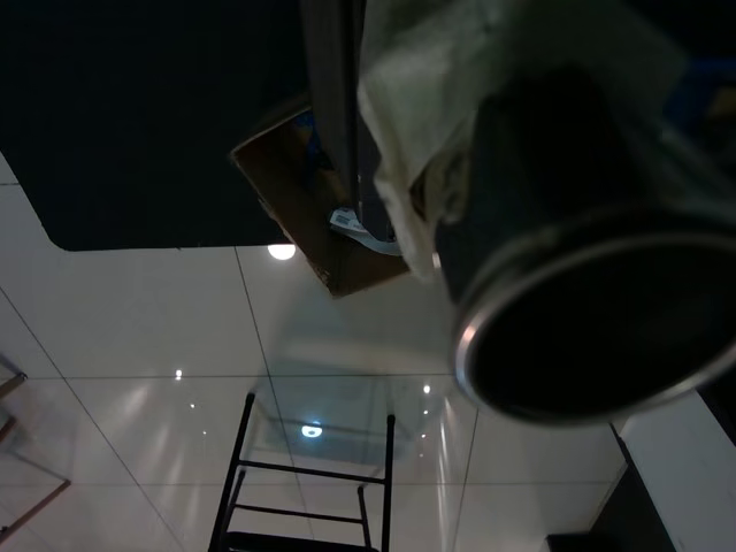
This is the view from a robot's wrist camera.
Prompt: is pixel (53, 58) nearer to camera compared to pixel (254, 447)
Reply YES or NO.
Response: YES

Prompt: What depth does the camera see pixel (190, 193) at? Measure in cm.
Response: 75.6 cm or so.

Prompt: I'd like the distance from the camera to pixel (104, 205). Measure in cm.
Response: The depth is 77.5 cm.

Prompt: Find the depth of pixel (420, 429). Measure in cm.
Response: Close to 110.9 cm.

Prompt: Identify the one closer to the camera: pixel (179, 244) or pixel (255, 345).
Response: Pixel (179, 244) is nearer the lens.

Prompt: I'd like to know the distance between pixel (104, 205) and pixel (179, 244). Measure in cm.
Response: About 13.8 cm apart.

